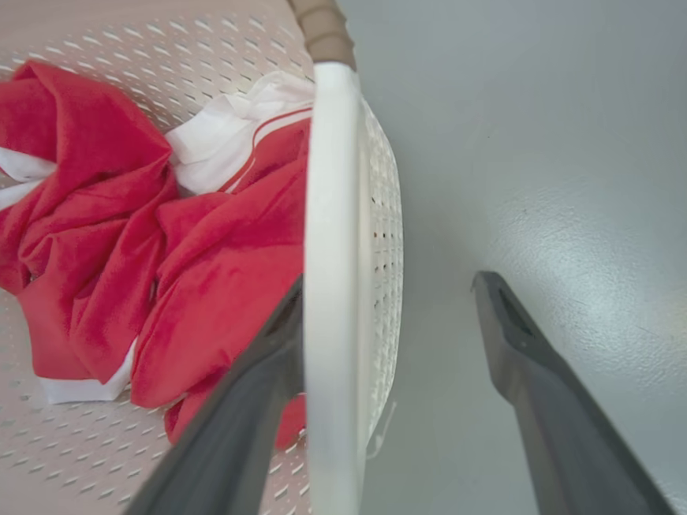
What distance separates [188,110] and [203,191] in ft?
0.155

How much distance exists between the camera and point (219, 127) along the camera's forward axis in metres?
0.232

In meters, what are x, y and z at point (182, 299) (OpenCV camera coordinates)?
(-0.083, 0.022, 0.212)

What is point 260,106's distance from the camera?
8.55 inches

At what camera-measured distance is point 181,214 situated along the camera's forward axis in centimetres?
22.8

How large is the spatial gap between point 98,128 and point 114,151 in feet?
0.043

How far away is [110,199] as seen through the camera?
22.4cm

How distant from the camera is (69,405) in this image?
260 millimetres

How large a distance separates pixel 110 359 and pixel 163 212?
90 millimetres

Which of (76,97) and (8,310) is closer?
(76,97)

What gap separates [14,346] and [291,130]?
8.94 inches

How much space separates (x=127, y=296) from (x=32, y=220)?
63 mm

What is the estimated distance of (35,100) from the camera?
0.696 ft

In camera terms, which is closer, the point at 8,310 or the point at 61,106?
the point at 61,106

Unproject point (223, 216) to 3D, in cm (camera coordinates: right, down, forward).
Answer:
(-6.1, -2.1, 20.7)

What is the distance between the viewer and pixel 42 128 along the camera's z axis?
0.218 metres

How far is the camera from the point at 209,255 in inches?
8.39

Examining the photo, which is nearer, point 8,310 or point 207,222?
point 207,222

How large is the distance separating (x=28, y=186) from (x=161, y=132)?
0.076 meters

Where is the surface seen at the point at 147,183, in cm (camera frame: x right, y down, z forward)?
(-11.1, -4.2, 23.1)

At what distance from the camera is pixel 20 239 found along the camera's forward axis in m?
0.227
